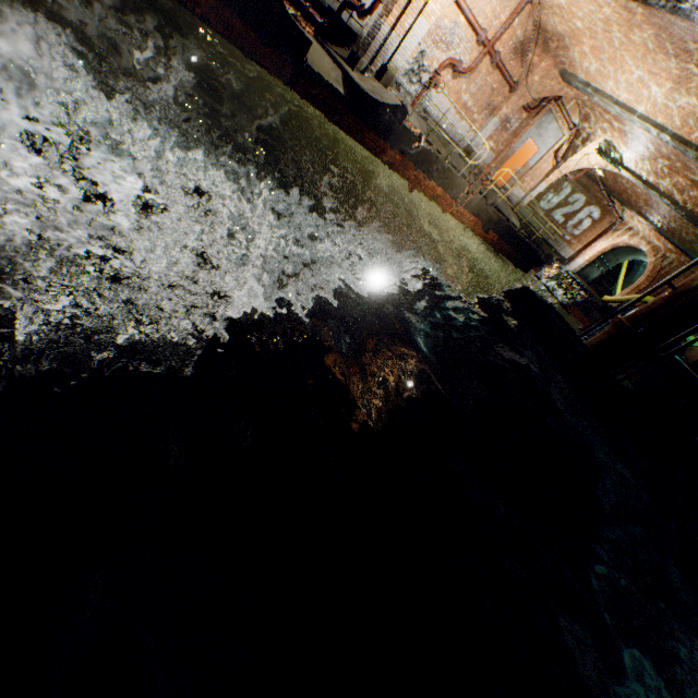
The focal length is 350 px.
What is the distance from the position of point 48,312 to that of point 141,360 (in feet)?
5.30

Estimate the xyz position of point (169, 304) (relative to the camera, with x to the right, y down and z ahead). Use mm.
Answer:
(-3813, -939, 7418)

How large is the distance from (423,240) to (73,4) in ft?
39.6

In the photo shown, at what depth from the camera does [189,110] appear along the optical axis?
875 centimetres

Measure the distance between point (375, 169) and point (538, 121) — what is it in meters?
8.45

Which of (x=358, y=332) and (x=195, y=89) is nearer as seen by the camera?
(x=358, y=332)

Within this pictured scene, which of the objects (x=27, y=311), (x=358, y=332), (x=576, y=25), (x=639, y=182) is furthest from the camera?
(x=639, y=182)

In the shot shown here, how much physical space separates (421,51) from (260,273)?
14.1 metres

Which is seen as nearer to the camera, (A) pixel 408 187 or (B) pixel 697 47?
(B) pixel 697 47

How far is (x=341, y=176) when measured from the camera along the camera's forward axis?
11.5m

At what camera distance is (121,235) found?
7801mm

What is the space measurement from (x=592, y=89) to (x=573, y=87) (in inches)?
47.1

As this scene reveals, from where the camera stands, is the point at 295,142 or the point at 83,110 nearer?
the point at 83,110

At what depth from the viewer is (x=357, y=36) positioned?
41.6 ft

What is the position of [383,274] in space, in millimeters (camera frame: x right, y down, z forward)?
(1492, -3244, 15156)

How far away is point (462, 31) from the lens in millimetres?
11242

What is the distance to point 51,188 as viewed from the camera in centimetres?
216

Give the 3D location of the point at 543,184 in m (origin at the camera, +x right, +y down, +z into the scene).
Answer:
(9.76, -8.23, 17.50)

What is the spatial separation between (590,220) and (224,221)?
25139 mm

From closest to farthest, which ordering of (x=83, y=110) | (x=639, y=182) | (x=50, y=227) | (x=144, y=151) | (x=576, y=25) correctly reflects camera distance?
(x=50, y=227) < (x=83, y=110) < (x=144, y=151) < (x=576, y=25) < (x=639, y=182)

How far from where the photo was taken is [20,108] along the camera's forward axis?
7359mm

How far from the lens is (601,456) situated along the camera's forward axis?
124 centimetres

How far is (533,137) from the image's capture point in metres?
15.2
